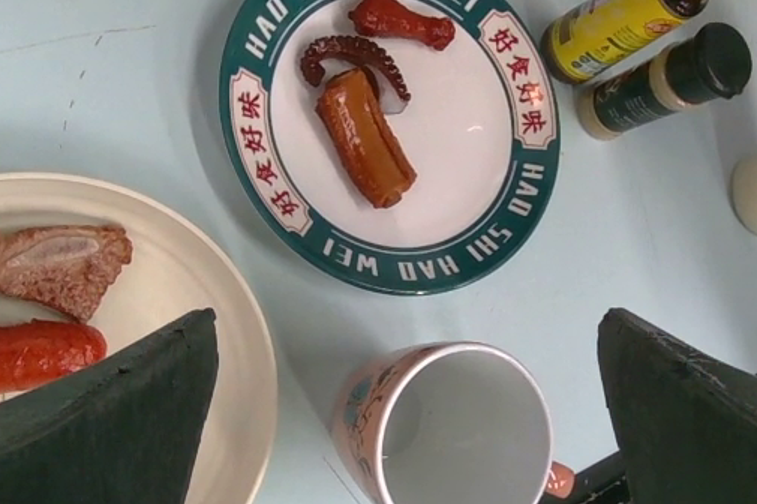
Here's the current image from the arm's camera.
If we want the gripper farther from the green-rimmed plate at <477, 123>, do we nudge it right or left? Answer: left
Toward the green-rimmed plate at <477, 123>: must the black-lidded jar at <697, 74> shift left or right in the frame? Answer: left
